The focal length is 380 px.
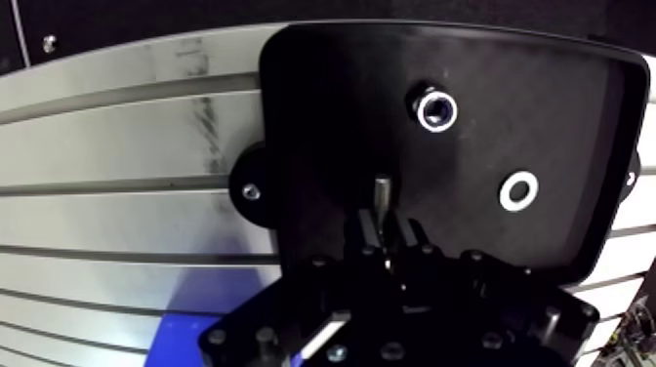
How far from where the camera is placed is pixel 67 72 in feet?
0.511

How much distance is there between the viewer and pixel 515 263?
0.203 metres

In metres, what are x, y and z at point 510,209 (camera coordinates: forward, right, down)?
(0.181, 0.105, 0.012)

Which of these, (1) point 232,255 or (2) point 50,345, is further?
(2) point 50,345

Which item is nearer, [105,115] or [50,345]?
[105,115]

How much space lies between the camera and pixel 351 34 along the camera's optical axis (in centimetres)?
14.5

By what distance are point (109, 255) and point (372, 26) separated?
0.671 ft

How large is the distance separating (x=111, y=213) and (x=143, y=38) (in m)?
0.103

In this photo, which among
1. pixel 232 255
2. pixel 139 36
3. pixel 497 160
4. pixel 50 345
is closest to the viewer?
pixel 139 36

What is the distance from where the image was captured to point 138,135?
17.3cm

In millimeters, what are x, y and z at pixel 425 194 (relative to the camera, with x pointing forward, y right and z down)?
(181, 55, 4)

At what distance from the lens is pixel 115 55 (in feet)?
0.502

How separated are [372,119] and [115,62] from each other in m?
0.125

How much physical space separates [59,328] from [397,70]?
327mm

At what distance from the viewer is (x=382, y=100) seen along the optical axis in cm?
15.8

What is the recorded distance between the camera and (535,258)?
201 mm

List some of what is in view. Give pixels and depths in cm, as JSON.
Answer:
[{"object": "steel nut", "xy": [436, 110], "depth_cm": 15.4}, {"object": "grey bolt", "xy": [383, 191], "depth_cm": 17.0}, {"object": "black tray", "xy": [322, 108], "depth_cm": 16.1}, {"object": "white washer", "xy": [518, 191], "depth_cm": 17.9}]

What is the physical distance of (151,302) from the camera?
0.228m
